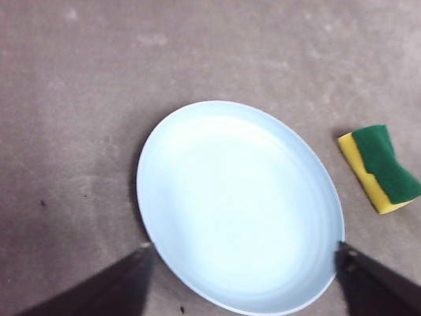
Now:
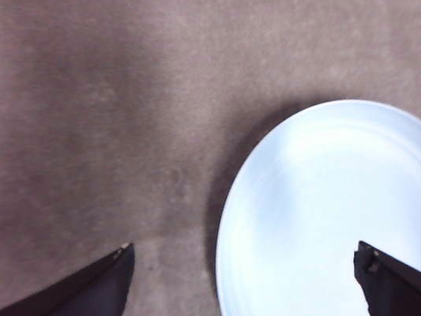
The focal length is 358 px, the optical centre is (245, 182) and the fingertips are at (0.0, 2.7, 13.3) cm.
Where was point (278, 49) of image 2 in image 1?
[183, 76]
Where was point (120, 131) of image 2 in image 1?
[67, 107]
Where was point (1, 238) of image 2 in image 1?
out of view
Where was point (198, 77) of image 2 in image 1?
[125, 85]
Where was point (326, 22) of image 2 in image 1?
[216, 67]
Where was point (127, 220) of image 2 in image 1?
[69, 161]
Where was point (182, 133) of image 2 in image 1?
[113, 115]
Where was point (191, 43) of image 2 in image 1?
[121, 64]
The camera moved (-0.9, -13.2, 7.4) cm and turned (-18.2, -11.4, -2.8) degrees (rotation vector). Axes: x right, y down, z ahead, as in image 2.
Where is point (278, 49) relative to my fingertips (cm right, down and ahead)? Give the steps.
Same point in image 1: (183, 76)
Lens distortion: small
Without the rotation = (183, 76) rotated by (18.2, 11.4, 2.8) degrees = (260, -65)
Parallax in y = -65 - 49 = -114 px
Pixels from centre = -65 - 182 = -247 px
Depth = (focal length * move down - pixels from centre * move ahead) / parallax = (358 * (-13.2) - (-247) * 7.4) / (-114) = (-4725.6 - (-1827.8)) / (-114) = -2897.8 / (-114) = 25.4 cm
Right of the camera = (x - centre x) * depth / focal length = (278 - 245) * 25.4 / 358 = 2.3 cm
Down from the camera = (y - centre y) * depth / focal length = (49 - 182) * 25.4 / 358 = -9.4 cm
Offset = (right, down, depth) - fingertips = (2.3, -9.4, 25.4) - (0.0, 2.7, 13.3) = (2.3, -12.1, 12.1) cm
Is that point where the fingertips would close? no
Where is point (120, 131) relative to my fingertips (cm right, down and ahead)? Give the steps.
Same point in image 1: (67, 107)
Lens distortion: small
Without the rotation = (67, 107) rotated by (18.2, 11.4, 2.8) degrees = (140, -21)
Parallax in y = -21 - 131 = -152 px
Pixels from centre = -21 - 182 = -203 px
Depth = (focal length * move down - pixels from centre * move ahead) / parallax = (358 * (-13.2) - (-203) * 7.4) / (-152) = (-4725.6 - (-1502.2)) / (-152) = -3223.4 / (-152) = 21.2 cm
Right of the camera = (x - centre x) * depth / focal length = (120 - 245) * 21.2 / 358 = -7.4 cm
Down from the camera = (y - centre y) * depth / focal length = (131 - 182) * 21.2 / 358 = -3.0 cm
Offset = (right, down, depth) - fingertips = (-7.4, -3.0, 21.2) - (0.0, 2.7, 13.3) = (-7.4, -5.7, 7.9) cm
Is that point where the fingertips would close? no
